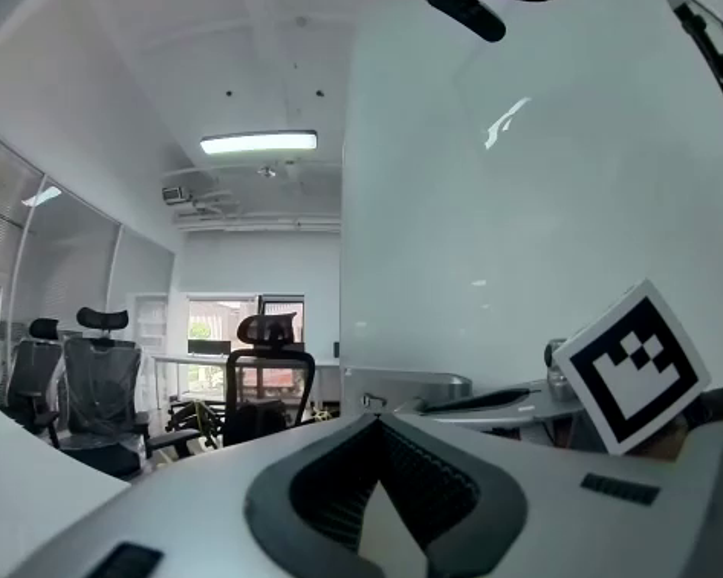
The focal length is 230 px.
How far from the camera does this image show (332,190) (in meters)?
3.692

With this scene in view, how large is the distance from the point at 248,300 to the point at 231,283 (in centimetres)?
39.0

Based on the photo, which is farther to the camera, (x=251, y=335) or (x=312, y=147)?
(x=312, y=147)

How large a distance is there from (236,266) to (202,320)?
1.060m

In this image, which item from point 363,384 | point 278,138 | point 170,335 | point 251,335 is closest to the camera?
point 363,384

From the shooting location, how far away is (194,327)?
11.085ft

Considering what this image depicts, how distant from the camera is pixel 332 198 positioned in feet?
12.087

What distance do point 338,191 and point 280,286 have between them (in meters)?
1.803

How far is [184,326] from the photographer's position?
3.290 metres

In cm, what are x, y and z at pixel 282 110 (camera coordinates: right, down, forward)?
(-94.9, -209.3, 230.4)

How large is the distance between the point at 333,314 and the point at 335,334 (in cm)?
30.2

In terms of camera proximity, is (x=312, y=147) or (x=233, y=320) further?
(x=233, y=320)

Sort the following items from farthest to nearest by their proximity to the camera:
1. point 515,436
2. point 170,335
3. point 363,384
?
point 170,335, point 363,384, point 515,436

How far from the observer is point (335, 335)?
3397 millimetres

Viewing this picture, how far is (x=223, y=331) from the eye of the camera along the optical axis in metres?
3.416

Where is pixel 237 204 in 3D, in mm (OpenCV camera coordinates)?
(-1941, -1343, 3329)

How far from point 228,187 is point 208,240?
94.7 centimetres

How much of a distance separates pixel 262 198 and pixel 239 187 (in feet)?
1.383

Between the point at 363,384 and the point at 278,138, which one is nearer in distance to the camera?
the point at 363,384

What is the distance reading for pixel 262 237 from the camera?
11.881 feet

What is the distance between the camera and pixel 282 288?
11.538ft

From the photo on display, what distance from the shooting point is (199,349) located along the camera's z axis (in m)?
3.173

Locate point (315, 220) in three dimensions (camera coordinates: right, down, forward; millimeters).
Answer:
(-690, -1023, 3392)
